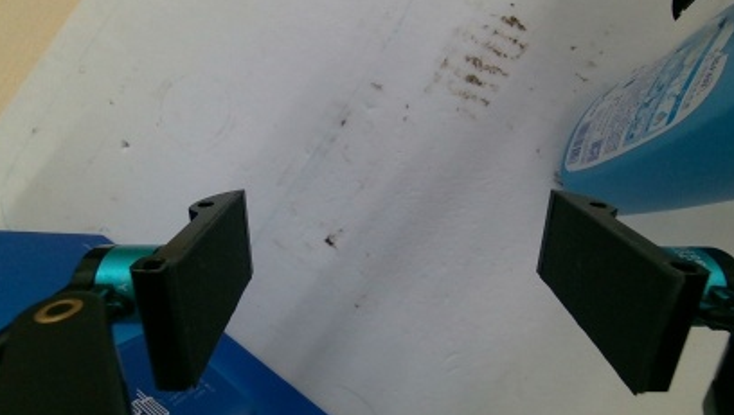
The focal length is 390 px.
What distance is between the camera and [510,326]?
0.235 meters

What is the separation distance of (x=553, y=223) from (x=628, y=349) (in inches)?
1.62

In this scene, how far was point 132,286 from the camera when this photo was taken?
76 millimetres

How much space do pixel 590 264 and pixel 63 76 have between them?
0.340m

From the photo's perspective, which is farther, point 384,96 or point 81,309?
point 384,96

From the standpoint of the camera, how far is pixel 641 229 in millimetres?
234

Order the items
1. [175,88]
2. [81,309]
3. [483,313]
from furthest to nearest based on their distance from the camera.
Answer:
[175,88], [483,313], [81,309]

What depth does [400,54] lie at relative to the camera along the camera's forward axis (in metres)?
0.253

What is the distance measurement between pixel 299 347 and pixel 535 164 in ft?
0.606

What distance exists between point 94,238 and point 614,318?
279 mm

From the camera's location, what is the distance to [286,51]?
0.259m

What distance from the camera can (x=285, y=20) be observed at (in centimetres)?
26.1

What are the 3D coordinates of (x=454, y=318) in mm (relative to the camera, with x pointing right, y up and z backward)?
(53, -68, -237)

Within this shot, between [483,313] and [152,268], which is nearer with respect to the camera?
[152,268]

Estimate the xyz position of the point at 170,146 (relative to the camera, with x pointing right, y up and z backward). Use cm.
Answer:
(-13.3, 4.1, -26.0)

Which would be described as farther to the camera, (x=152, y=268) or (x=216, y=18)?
(x=216, y=18)

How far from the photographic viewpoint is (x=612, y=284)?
8.1 cm

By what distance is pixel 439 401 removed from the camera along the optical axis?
23.4 centimetres

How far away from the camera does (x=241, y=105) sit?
258 millimetres

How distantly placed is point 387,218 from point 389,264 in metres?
0.029

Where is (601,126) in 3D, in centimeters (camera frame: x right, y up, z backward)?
(11.9, 4.1, -19.9)

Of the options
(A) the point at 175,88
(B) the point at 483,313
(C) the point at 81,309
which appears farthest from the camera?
(A) the point at 175,88
